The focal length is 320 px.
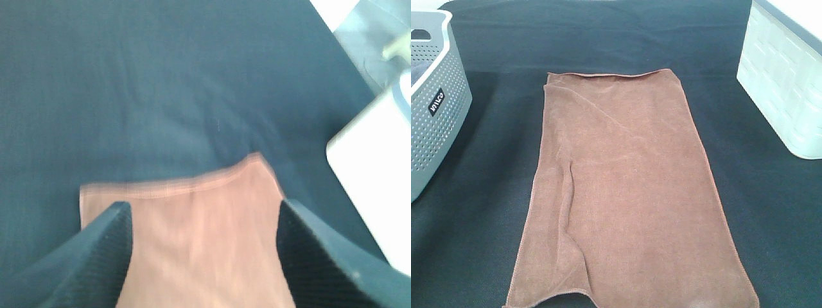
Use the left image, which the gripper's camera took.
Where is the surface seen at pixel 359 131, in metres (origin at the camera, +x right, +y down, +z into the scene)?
(0.286, -0.015, 0.586)

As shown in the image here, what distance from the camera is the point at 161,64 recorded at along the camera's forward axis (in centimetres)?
63.8

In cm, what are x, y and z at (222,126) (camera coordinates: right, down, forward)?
(3.4, -2.6, 60.7)

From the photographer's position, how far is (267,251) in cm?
50.7

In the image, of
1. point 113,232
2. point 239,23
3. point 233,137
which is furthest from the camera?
point 239,23

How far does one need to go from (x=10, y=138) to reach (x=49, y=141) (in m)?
0.052

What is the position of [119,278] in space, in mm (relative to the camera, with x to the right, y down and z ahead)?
(-28, 46, 105)

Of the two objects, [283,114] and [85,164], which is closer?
[85,164]

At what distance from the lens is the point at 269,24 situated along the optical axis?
826 mm

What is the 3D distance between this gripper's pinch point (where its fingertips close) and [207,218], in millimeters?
393

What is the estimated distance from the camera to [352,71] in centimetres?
83.7

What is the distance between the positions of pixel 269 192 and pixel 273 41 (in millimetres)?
412

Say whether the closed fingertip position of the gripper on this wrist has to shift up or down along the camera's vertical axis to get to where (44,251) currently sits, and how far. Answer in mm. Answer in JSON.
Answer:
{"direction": "down", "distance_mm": 112}

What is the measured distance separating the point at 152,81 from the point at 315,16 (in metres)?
0.574

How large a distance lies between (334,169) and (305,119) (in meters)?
0.122

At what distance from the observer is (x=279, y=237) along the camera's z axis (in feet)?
0.391

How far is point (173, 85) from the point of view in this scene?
0.619 m

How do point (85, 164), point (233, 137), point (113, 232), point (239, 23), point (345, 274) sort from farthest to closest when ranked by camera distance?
1. point (239, 23)
2. point (233, 137)
3. point (85, 164)
4. point (113, 232)
5. point (345, 274)

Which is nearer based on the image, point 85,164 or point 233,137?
point 85,164

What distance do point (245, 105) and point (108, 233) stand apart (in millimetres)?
582

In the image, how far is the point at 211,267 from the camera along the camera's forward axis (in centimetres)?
46.7

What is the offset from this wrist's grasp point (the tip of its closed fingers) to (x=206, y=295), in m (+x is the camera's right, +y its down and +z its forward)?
(0.003, 0.185, 0.325)

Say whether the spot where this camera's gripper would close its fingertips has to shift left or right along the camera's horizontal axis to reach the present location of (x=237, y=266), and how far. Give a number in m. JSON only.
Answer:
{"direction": "right", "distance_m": 0.050}

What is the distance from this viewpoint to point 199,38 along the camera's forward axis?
0.713 meters

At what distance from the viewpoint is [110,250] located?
3.73 inches

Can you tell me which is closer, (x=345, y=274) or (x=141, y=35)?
(x=345, y=274)

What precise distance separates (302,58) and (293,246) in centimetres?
76.5
